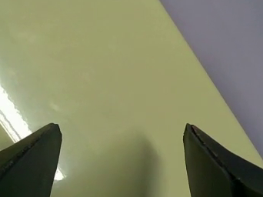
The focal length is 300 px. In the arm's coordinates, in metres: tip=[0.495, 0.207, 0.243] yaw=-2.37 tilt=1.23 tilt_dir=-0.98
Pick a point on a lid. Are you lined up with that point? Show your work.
Lid: pixel (81, 63)
Going straight down, the gripper lands at: (107, 137)
Gap right in the picture ≈ -0.018 m
Gap up in the picture ≈ 0.039 m
Picture right, in the arm's axes = (cos(yaw), sin(yaw)) = (cos(-2.37), sin(-2.37)) = (-0.717, -0.697)
Picture up, in the arm's axes = (-sin(yaw), cos(yaw)) = (0.697, -0.717)
Move = gap right × picture right + gap up × picture up = -0.018 × (-0.717, -0.697) + 0.039 × (0.697, -0.717) = (0.040, -0.015) m
Goal = tip + move = (0.495, 0.207) + (0.040, -0.015) = (0.535, 0.192) m
Distance to move = √(0.040² + (-0.015)²) = 0.043 m
Lined up (within 0.02 m)? 0.043 ≥ 0.02, so no
